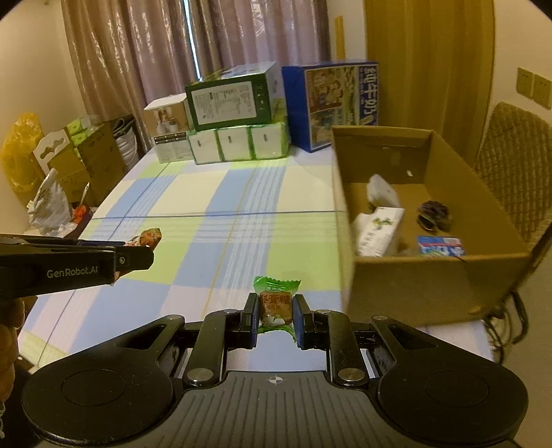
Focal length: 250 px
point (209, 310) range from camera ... 342 millimetres
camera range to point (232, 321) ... 98 millimetres
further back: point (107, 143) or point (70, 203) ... point (107, 143)
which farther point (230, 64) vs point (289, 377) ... point (230, 64)
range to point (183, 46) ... 1189 millimetres
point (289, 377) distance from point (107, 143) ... 1633 millimetres
